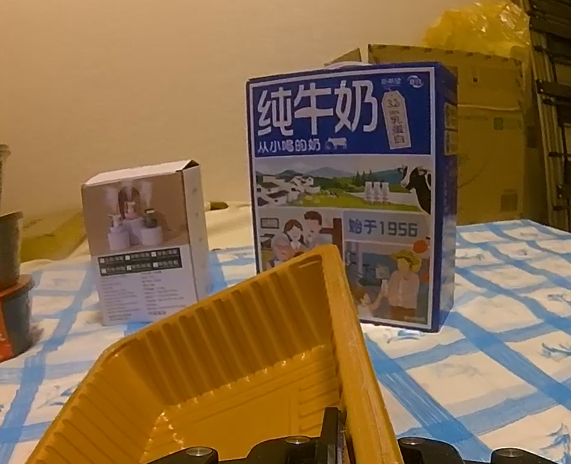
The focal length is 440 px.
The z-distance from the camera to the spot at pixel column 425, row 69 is 409 millimetres.
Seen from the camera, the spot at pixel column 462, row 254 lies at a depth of 726 millimetres.
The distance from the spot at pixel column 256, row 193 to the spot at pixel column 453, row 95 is 249 millimetres.
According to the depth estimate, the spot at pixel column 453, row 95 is 442 millimetres from the camera.
